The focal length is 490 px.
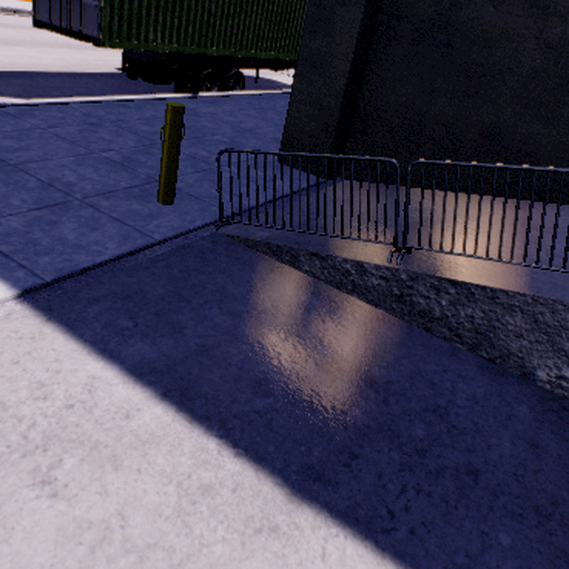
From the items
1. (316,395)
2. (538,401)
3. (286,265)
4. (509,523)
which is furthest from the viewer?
(286,265)

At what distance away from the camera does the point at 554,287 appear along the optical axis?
414 cm

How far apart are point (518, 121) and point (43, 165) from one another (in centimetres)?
639

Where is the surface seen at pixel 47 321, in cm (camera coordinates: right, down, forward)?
(-176, 25, 373)

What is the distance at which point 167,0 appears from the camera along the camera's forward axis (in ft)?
34.3

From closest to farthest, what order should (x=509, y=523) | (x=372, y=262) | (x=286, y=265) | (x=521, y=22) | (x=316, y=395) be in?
(x=509, y=523), (x=316, y=395), (x=372, y=262), (x=286, y=265), (x=521, y=22)

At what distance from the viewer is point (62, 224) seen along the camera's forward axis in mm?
4960

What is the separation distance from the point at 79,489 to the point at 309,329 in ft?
7.11

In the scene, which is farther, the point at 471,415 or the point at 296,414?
the point at 471,415

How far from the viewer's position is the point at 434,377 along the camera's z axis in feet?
13.4

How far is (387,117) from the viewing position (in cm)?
756

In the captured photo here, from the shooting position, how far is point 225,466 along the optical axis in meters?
2.97

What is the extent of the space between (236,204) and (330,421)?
3609 mm

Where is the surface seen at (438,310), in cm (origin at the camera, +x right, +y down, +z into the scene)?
(139, 21, 449)

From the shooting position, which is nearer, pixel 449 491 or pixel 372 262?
pixel 449 491

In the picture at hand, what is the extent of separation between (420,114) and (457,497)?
578cm

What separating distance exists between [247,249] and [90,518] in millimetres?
3251

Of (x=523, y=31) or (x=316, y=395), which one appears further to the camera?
(x=523, y=31)

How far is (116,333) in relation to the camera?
376 centimetres

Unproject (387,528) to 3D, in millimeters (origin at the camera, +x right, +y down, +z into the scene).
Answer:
(563, 1303, 2845)

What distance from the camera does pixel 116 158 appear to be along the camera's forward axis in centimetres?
694

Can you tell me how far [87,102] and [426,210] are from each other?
22.6 feet

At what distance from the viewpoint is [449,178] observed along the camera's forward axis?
7.40m
